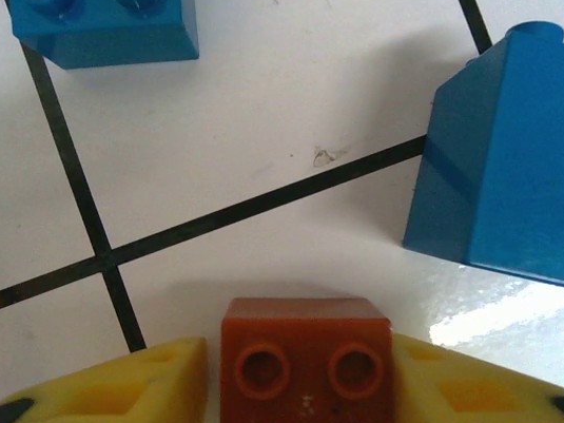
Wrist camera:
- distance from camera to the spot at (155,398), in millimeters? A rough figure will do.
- Looks like 65 millimeters.
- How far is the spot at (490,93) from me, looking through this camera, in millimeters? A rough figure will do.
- It's 68 millimeters away.
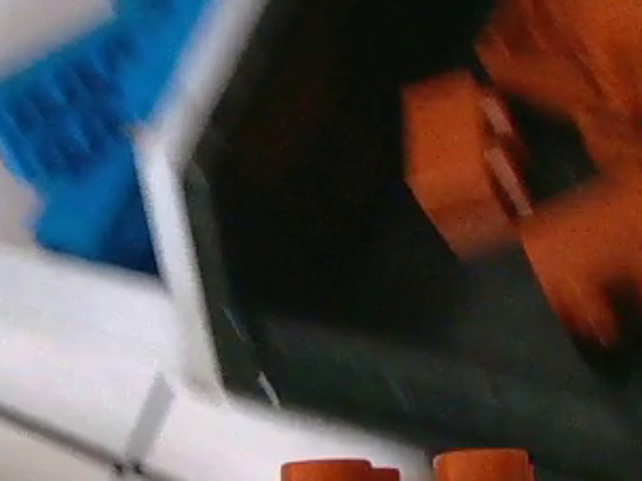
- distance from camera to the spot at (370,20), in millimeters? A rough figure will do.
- Looks like 227 millimeters.
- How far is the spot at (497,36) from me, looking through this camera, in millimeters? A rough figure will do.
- It's 233 millimeters away.
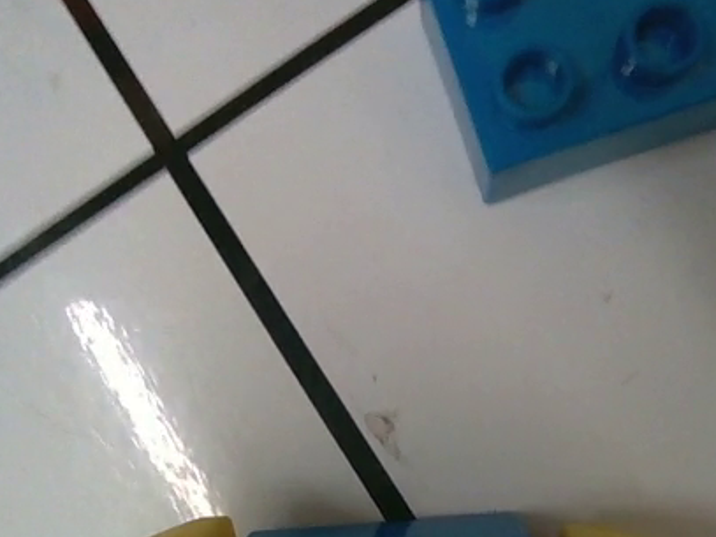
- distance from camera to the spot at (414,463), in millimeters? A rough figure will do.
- Looks like 101 millimeters.
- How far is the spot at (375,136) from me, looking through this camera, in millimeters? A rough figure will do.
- It's 108 millimeters away.
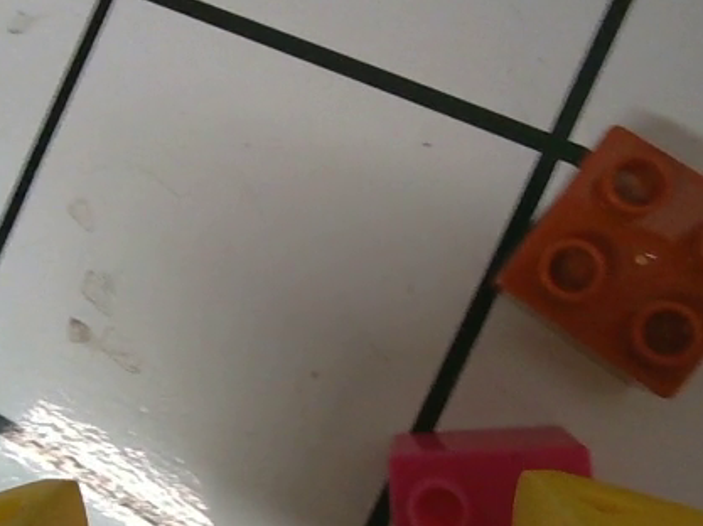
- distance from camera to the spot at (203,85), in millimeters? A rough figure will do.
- Looks like 138 millimeters.
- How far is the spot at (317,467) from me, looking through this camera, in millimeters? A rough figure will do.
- It's 130 millimeters away.
